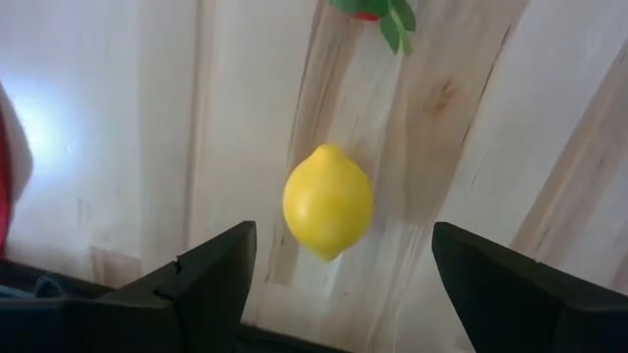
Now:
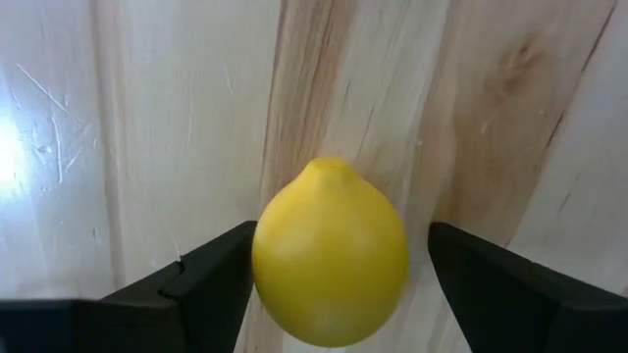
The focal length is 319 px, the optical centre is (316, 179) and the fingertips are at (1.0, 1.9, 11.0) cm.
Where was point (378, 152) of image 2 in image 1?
[360, 143]
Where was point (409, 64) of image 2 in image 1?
[378, 94]
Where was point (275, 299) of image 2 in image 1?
[293, 223]
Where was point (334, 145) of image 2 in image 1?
[334, 137]
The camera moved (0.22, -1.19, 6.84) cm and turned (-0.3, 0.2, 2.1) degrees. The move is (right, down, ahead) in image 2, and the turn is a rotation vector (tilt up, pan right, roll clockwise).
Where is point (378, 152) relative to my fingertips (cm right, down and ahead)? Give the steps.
Match in image 1: (360, 143)
Lens distortion: small
Corrected for the turn = (360, 143) rotated by (0.3, -0.2, -2.1) degrees = (358, 140)
Disparity in x = 358 - 378 = -20 px
Pixels from centre = 358 - 316 = 42 px
Depth = (focal length * move right - pixels from centre * move ahead) / disparity = (319 * 0.22 - 42 * 6.84) / (-20) = (70.18 - 287.28) / (-20) = -217.1 / (-20) = 10.9 cm
Right of the camera = (x - centre x) * depth / focal length = (378 - 316) * 10.9 / 319 = 2.1 cm
Down from the camera = (y - centre y) * depth / focal length = (152 - 179) * 10.9 / 319 = -0.9 cm
From the fingertips = (right, down, depth) - fingertips = (2.1, -0.9, 10.9) - (1.0, 1.9, 11.0) = (1.1, -2.8, -0.1) cm
Between the fingers? no
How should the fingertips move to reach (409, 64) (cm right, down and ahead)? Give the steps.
Match in image 1: (378, 94)
Lens distortion: small
Corrected for the turn = (378, 94) rotated by (0.3, -0.2, -2.1) degrees = (374, 90)
Disparity in x = 374 - 409 = -35 px
Pixels from centre = 374 - 316 = 58 px
Depth = (focal length * move right - pixels from centre * move ahead) / disparity = (319 * 0.22 - 58 * 6.84) / (-35) = (70.18 - 396.72) / (-35) = -326.54 / (-35) = 9.3 cm
Right of the camera = (x - centre x) * depth / focal length = (409 - 316) * 9.3 / 319 = 2.7 cm
Down from the camera = (y - centre y) * depth / focal length = (64 - 179) * 9.3 / 319 = -3.4 cm
From the fingertips = (right, down, depth) - fingertips = (2.7, -3.4, 9.3) - (1.0, 1.9, 11.0) = (1.7, -5.3, -1.7) cm
Between the fingers? no
